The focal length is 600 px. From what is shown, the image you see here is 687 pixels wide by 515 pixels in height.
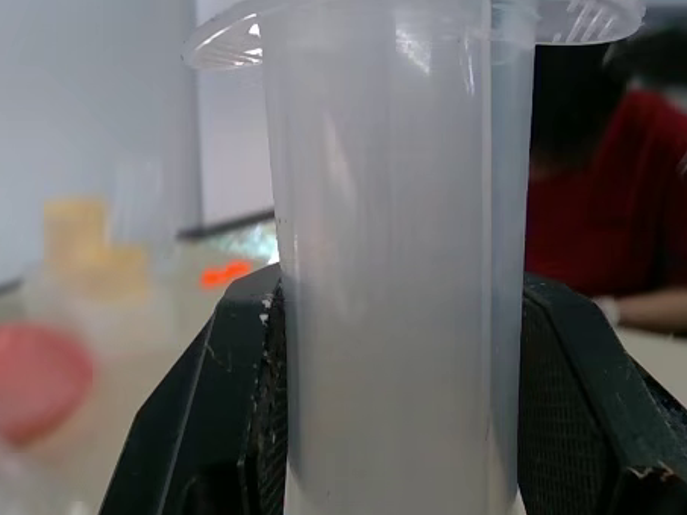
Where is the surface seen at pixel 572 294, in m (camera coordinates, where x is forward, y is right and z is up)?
(0.079, 0.030, -0.005)

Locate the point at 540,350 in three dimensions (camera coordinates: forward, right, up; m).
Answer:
(0.076, 0.025, -0.012)

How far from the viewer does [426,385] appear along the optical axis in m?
0.078

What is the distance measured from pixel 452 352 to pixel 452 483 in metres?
0.019

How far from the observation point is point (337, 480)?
8.6 cm

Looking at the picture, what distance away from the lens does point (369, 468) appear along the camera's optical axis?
0.271ft

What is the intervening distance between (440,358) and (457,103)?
0.032m

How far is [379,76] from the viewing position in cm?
7.1

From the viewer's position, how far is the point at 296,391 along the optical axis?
86 mm

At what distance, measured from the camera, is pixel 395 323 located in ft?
0.253

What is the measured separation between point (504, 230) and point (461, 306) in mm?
11

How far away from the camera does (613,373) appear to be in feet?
0.216

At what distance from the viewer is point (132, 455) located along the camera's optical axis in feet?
0.202

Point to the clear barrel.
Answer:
(388,311)
